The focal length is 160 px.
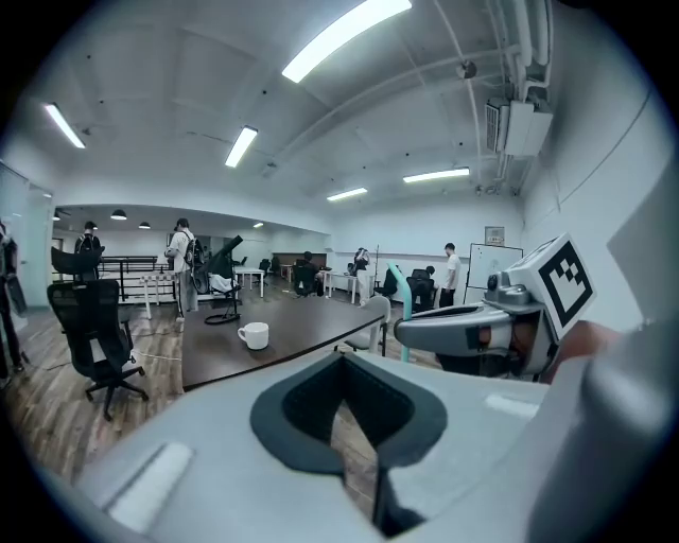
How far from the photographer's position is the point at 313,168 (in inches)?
132.64

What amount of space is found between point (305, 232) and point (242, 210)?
8.161 feet

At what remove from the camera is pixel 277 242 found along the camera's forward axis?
5.691m

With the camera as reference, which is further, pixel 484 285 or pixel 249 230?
pixel 249 230

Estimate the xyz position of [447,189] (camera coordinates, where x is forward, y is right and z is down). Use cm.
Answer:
(311.7, 250.0, -198.4)

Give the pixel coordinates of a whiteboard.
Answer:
[505,263]

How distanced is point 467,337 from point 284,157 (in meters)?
4.114

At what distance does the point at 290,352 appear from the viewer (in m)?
0.601

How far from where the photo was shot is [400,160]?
2.778 metres

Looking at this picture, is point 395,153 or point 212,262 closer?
point 212,262

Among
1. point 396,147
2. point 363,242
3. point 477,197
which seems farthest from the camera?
point 363,242

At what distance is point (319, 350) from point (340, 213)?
5.154 metres

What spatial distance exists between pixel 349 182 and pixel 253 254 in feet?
12.708

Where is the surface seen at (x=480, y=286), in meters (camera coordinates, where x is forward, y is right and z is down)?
(2.576, 2.742, 0.264)

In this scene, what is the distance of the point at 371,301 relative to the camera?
1669 millimetres

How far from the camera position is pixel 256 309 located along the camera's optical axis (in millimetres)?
1073

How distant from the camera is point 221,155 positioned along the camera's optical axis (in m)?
2.574

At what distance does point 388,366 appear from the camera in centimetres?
8.0
